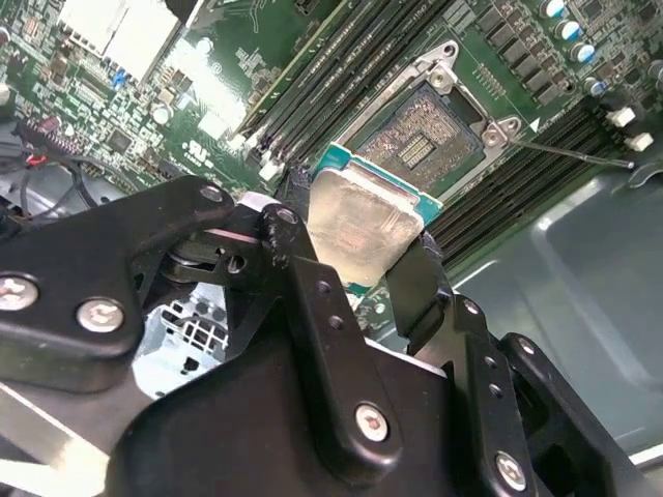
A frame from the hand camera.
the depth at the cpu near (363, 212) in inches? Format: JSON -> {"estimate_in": 5.6}
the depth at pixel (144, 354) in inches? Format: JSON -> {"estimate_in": 8.7}
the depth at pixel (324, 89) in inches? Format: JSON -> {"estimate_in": 8.6}
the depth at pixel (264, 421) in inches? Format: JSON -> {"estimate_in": 2.4}
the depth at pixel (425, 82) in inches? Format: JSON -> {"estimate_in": 8.4}
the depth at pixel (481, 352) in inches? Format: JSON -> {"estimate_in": 3.8}
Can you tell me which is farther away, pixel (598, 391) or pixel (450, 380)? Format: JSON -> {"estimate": "pixel (598, 391)"}
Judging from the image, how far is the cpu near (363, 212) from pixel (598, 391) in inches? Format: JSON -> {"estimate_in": 5.2}
